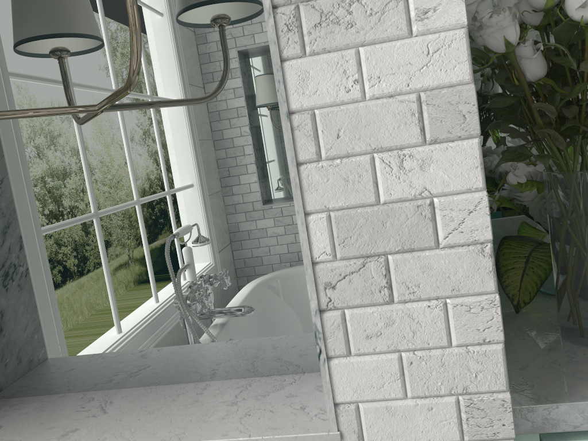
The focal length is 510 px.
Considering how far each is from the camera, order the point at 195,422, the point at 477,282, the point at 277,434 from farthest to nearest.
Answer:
1. the point at 195,422
2. the point at 277,434
3. the point at 477,282

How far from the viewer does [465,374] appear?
0.67 m

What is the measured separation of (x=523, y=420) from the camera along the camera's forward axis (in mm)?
735

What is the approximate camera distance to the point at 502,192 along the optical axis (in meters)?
1.17

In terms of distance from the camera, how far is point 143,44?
858 mm

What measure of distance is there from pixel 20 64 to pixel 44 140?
14cm

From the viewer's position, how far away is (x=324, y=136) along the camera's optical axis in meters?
0.65

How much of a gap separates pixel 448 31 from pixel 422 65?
0.05 m

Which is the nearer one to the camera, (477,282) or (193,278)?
(477,282)

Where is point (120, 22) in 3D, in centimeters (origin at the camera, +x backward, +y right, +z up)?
(-86, -29, 30)

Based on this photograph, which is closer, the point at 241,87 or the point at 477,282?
the point at 477,282

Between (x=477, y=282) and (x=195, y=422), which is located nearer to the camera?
(x=477, y=282)

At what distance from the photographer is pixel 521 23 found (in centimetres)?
85

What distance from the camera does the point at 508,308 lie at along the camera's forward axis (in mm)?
1105

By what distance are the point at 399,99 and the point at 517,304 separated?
618mm

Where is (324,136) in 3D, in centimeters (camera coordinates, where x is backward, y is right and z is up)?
(-65, 4, 8)

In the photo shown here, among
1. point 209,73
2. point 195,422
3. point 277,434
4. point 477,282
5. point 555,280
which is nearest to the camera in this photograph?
point 477,282

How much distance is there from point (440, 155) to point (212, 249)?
43 cm

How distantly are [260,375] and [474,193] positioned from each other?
506 mm

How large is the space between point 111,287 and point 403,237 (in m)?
0.56

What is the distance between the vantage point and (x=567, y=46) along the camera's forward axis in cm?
85

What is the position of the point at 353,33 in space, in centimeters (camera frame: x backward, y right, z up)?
(-63, 7, 21)

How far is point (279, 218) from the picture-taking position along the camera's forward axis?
0.86 metres
